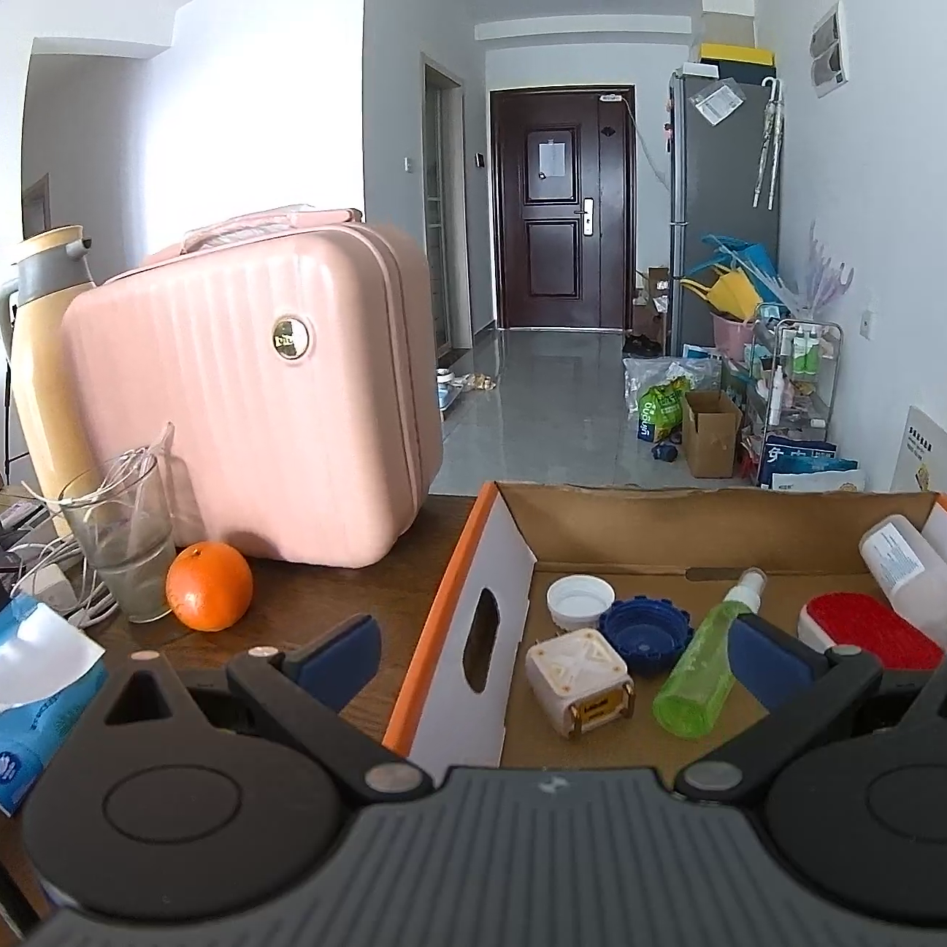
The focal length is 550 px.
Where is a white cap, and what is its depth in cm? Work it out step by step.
Pixel: (574, 599)
Edges: (548, 606), (614, 596)
Apparent size = √((614 − 548)² + (606 − 596)²) = 67 px
True size ≈ 4.1 cm
Distance = focal length × true size ÷ apparent size = 550 × 4.1 ÷ 67 = 33.7 cm
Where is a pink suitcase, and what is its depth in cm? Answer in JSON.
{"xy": [252, 429], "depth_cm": 31.6}
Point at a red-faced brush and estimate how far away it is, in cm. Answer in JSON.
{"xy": [872, 633], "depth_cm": 24.3}
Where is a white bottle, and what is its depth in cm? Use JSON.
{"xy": [908, 574], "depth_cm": 26.9}
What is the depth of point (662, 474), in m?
2.210
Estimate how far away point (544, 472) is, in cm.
228.0
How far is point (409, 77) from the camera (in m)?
2.379
